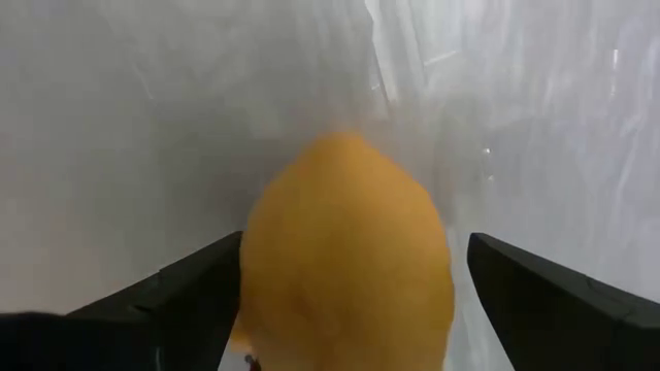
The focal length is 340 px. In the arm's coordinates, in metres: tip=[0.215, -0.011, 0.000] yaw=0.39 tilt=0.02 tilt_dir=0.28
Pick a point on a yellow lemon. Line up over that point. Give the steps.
Yellow lemon: at (345, 259)
Spot straight below the gripper: (362, 244)
Gap right in the image: about -0.008 m
Gap up in the image: about 0.010 m (as if seen from straight overhead; perspective puts the point's pixel below the landing spot)
Image right, in the arm's axes = (cos(yaw), sin(yaw)) = (cos(0.39), sin(0.39)) = (0.925, 0.380)
Image up, in the arm's axes = (-sin(yaw), cos(yaw)) = (-0.380, 0.925)
Move = gap right * image right + gap up * image up = -0.008 * (0.925, 0.380) + 0.010 * (-0.380, 0.925) = (-0.011, 0.006) m
Goal = tip + move = (0.215, -0.011) + (-0.011, 0.006) = (0.204, -0.005) m
Distance to move = sqrt((-0.011)^2 + 0.006^2) = 0.013 m
Lined up to begin with (within 0.02 m)? 0.013 < 0.02, so yes
